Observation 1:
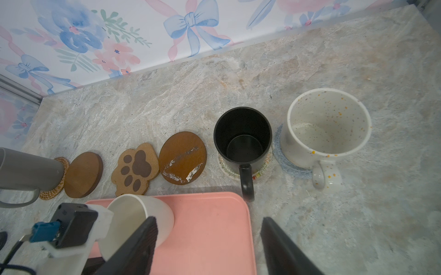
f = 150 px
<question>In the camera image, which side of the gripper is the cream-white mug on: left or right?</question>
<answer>right</answer>
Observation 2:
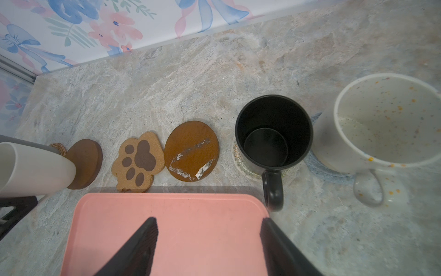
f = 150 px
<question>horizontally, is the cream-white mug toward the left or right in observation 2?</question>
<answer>right</answer>
